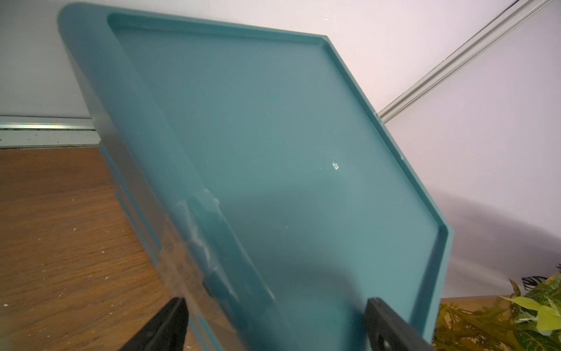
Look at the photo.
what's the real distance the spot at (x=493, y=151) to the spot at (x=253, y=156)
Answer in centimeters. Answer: 62.0 centimeters
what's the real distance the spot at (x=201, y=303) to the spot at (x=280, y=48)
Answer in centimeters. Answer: 15.8 centimeters
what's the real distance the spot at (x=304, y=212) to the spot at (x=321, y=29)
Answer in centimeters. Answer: 28.5 centimeters
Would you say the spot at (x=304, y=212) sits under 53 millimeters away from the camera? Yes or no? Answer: no
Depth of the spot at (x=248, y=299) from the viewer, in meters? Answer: 0.060 meters
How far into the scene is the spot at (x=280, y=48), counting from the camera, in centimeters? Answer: 14.7 centimeters
